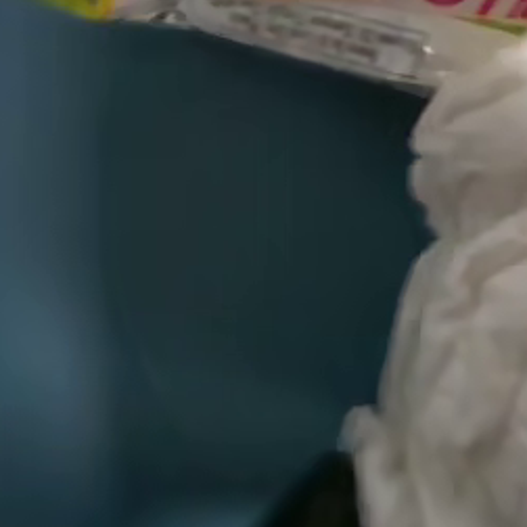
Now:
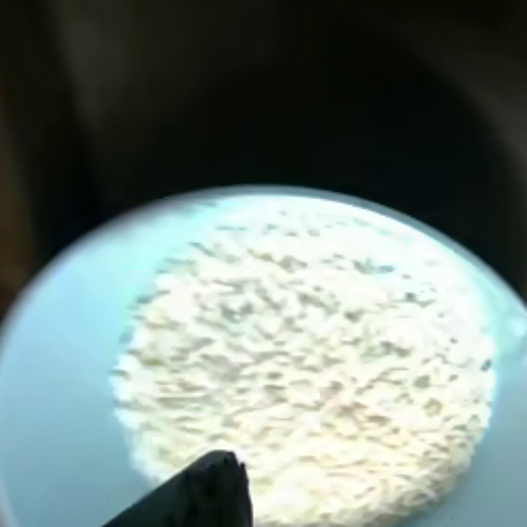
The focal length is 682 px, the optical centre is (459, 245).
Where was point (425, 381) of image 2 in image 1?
out of view
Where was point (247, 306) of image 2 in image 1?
out of view
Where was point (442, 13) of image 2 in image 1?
out of view
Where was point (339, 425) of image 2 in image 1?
out of view
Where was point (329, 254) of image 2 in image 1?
out of view
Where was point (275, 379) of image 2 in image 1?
out of view
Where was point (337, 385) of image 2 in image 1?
out of view
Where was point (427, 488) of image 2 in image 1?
out of view
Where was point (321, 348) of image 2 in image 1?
out of view
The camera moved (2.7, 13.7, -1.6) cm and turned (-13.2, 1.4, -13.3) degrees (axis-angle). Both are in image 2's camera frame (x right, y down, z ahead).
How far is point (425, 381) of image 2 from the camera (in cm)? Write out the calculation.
Same point in image 1: out of view, so can't triangulate
Estimated depth ≈ 17.9 cm
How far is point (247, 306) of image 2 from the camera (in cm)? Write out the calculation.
Same point in image 1: out of view, so can't triangulate
Estimated depth ≈ 16.9 cm
